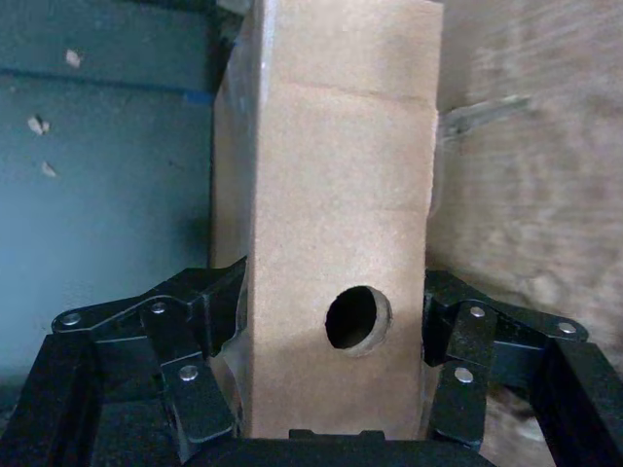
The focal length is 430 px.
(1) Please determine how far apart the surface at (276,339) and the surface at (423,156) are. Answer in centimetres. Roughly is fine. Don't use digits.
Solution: seven centimetres
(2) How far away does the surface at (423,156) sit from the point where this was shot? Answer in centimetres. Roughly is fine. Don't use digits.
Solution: twelve centimetres
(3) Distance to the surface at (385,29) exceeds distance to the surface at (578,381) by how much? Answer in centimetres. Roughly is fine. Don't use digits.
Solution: three centimetres
